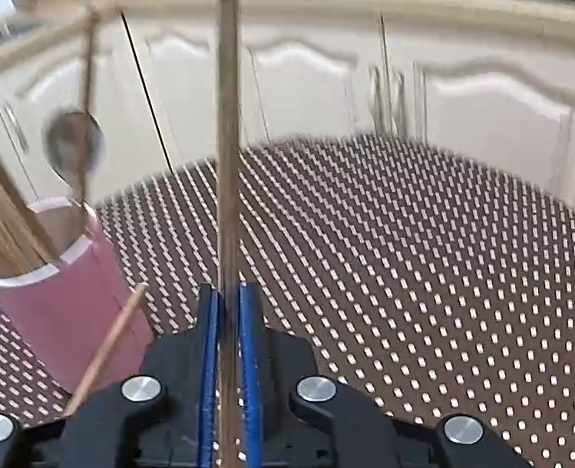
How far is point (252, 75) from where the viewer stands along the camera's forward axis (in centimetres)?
98.2

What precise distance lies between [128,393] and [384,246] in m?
0.305

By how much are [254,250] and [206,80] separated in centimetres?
82.1

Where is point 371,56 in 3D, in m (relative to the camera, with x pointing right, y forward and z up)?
(0.149, 0.765, 0.299)

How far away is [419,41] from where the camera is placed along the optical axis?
0.688 m

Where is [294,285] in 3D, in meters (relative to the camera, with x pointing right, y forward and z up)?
(0.005, 0.348, -0.038)

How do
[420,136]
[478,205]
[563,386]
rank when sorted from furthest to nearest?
[420,136] → [478,205] → [563,386]

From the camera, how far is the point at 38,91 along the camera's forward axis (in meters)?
1.055

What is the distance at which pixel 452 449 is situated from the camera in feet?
0.222

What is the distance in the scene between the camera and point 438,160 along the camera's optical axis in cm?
44.5

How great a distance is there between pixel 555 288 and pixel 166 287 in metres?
0.293

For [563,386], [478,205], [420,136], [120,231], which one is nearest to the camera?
[563,386]

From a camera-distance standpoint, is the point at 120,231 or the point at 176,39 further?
the point at 176,39

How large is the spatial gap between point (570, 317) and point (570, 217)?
113mm

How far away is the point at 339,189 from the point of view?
43.4 cm

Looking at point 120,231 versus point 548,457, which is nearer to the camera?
point 548,457

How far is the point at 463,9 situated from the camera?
60.2cm

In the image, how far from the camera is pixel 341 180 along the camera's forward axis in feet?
1.454

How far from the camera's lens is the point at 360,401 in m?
0.080

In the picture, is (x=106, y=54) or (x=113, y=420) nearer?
(x=113, y=420)

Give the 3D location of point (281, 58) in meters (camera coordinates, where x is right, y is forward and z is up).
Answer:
(-0.008, 0.899, 0.348)

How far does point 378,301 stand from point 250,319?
23.0 centimetres

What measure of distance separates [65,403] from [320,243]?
22.6cm
